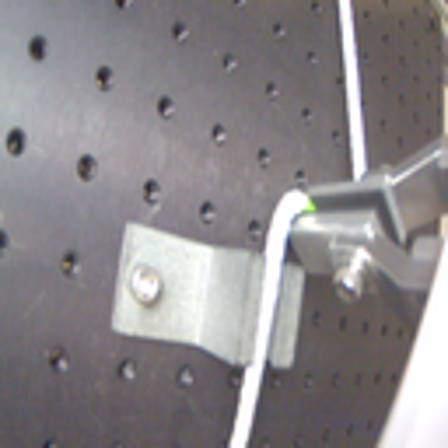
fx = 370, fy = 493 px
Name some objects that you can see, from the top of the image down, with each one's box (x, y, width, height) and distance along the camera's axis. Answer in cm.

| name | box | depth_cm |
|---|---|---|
| metal bracket | [112, 224, 192, 144] | 12.8 |
| silver screw | [130, 266, 31, 38] | 11.8 |

